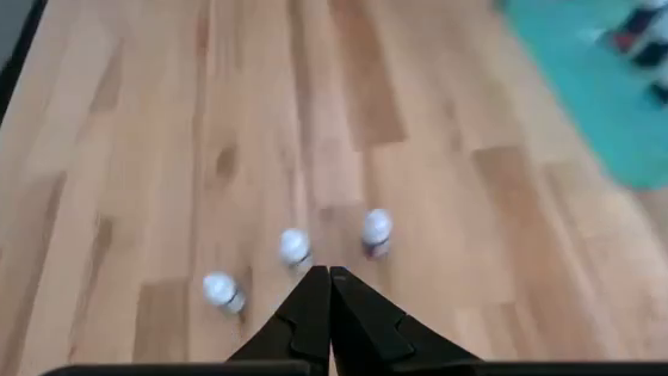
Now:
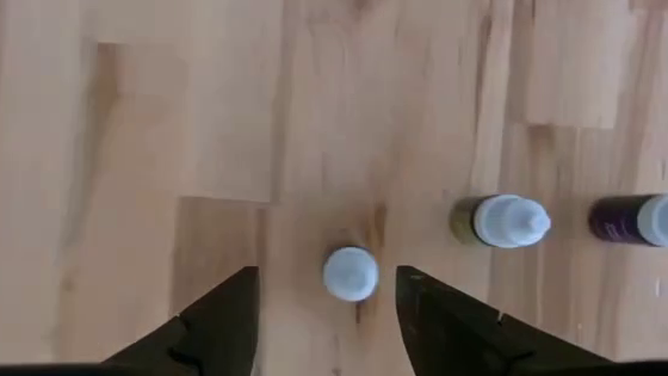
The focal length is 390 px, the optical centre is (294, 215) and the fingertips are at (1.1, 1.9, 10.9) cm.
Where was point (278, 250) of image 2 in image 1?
[194, 300]
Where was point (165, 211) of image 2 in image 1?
[132, 294]
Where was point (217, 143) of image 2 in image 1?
[161, 253]
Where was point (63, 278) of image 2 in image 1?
[71, 346]
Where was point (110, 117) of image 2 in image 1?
[106, 253]
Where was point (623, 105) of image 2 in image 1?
[364, 191]
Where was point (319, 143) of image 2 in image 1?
[214, 239]
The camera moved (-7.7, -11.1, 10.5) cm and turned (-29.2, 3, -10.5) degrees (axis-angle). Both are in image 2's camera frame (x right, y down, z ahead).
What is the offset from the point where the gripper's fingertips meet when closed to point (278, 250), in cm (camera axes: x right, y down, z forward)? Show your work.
In image 1: (194, 300)
Lens distortion: small
With the camera's turn undone = (194, 300) rotated by (29.2, -3, 10.5) degrees = (172, 74)
Disparity in y = 74 − 250 = -176 px
Pixels from centre = 74 − 215 = -141 px
Depth = (focal length × move down − pixels from centre × move ahead) / disparity = (390 × (-11.1) − (-141) × 10.5) / (-176) = (-4329 − (-1480.5)) / (-176) = -2848.5 / (-176) = 16.2 cm
Right of the camera = (x − centre x) × depth / focal length = (278 − 294) × 16.2 / 390 = -0.7 cm
Down from the camera = (y − centre y) × depth / focal length = (250 − 215) × 16.2 / 390 = 1.5 cm
From the fingertips = (right, down, depth) − fingertips = (-0.7, 1.5, 16.2) − (1.1, 1.9, 10.9) = (-1.8, -0.4, 5.3) cm
Between the fingers? no
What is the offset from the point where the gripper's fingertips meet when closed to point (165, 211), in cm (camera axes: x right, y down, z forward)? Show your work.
In image 1: (132, 294)
Lens distortion: small
With the camera's turn undone = (132, 294) rotated by (29.2, -3, 10.5) degrees = (105, 54)
Disparity in y = 54 − 211 = -157 px
Pixels from centre = 54 − 215 = -161 px
Depth = (focal length × move down − pixels from centre × move ahead) / disparity = (390 × (-11.1) − (-161) × 10.5) / (-157) = (-4329 − (-1690.5)) / (-157) = -2638.5 / (-157) = 16.8 cm
Right of the camera = (x − centre x) × depth / focal length = (165 − 294) × 16.8 / 390 = -5.6 cm
Down from the camera = (y − centre y) × depth / focal length = (211 − 215) × 16.8 / 390 = -0.2 cm
From the fingertips = (right, down, depth) − fingertips = (-5.6, -0.2, 16.8) − (1.1, 1.9, 10.9) = (-6.7, -2.1, 5.9) cm
Between the fingers? no
